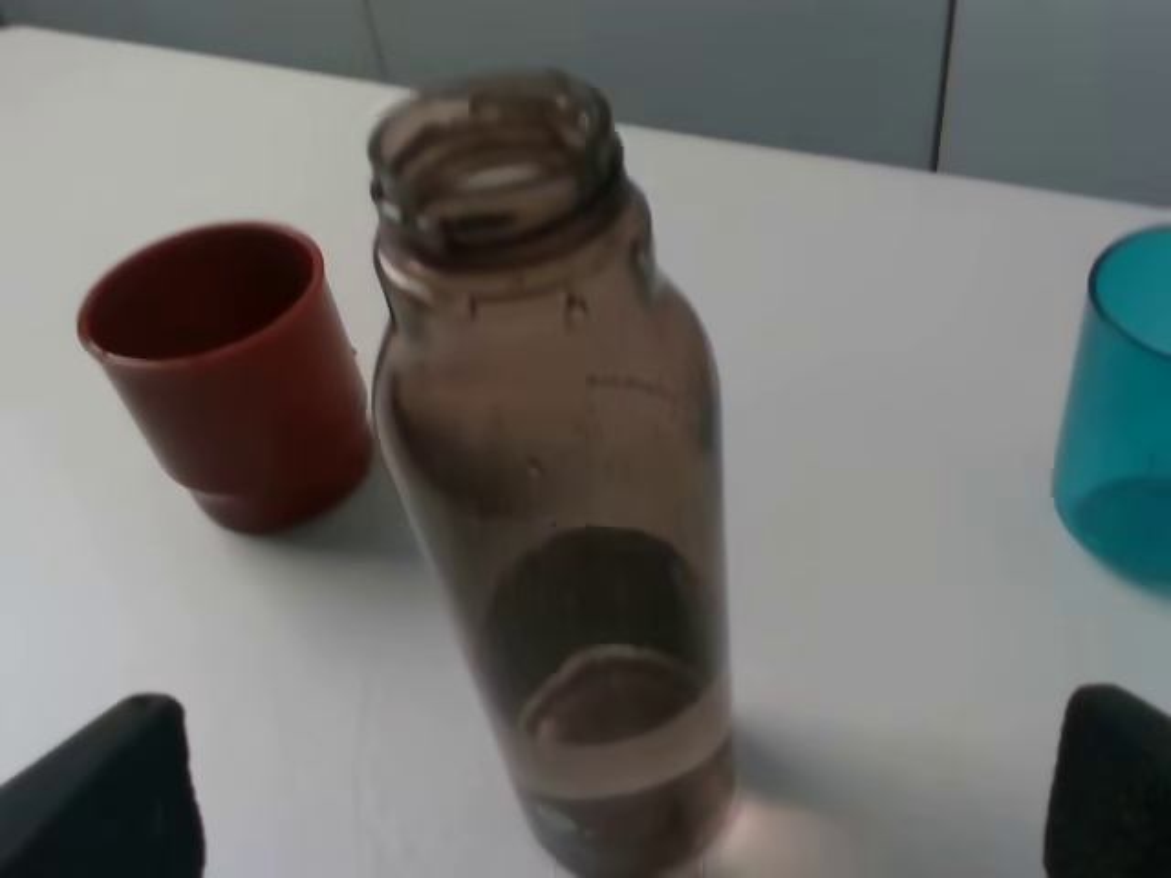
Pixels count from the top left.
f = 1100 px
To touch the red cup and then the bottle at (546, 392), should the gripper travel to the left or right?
right
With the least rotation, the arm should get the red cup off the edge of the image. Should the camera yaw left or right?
right
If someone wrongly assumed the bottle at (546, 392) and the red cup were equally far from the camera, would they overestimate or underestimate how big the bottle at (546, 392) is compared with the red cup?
overestimate
